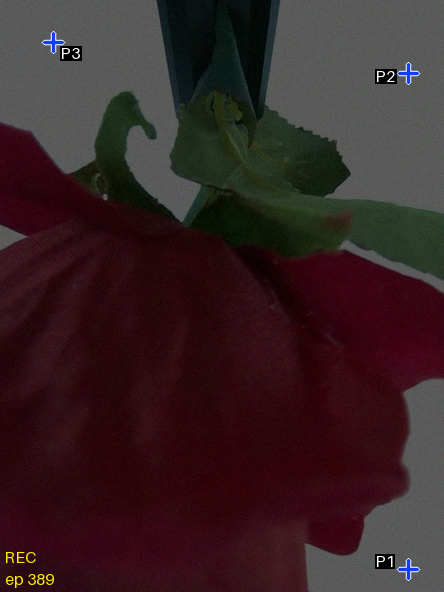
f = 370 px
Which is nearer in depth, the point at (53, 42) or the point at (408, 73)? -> The point at (408, 73).
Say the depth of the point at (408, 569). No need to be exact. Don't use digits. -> Twenty-nine centimetres.
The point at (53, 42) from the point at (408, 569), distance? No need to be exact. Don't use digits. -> Fifty-five centimetres.
